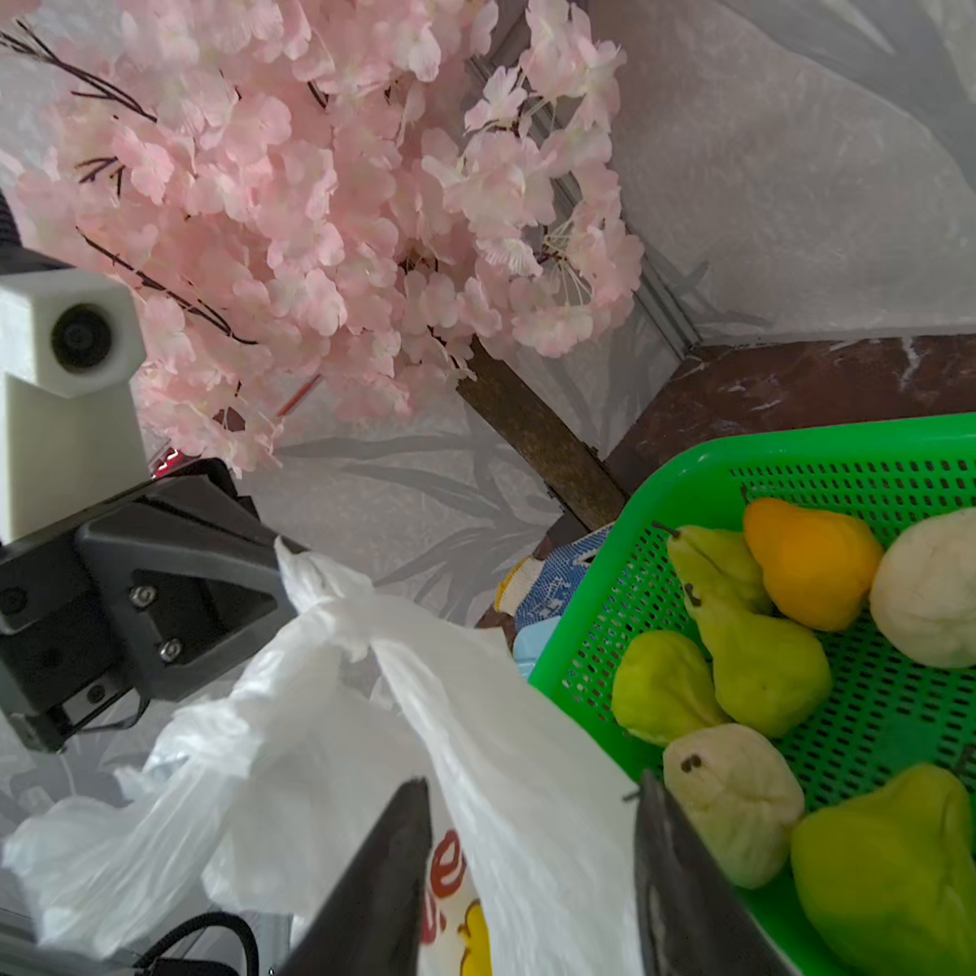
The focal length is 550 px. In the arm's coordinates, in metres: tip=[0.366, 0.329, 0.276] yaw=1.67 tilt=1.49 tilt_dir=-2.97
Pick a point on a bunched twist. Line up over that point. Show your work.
Bunched twist: pixel (331, 607)
Going straight down, the gripper lands: below the image
Error right in the image ≈ -0.047 m
Error up in the image ≈ 0.055 m
Image right, in the arm's axes = (cos(yaw), sin(yaw)) = (cos(1.67), sin(1.67)) = (-0.099, 0.995)
Image up, in the arm's axes = (-sin(yaw), cos(yaw)) = (-0.995, -0.099)
Move = error right · image right + error up · image up = -0.047 · (-0.099, 0.995) + 0.055 · (-0.995, -0.099) = (-0.050, -0.052) m
Target = tip + move = (0.366, 0.329) + (-0.050, -0.052) = (0.316, 0.277) m
Distance to move = √((-0.050)² + (-0.052)²) = 0.072 m
Lined up before moving (within 0.02 m)? 0.072 ≥ 0.02, so no
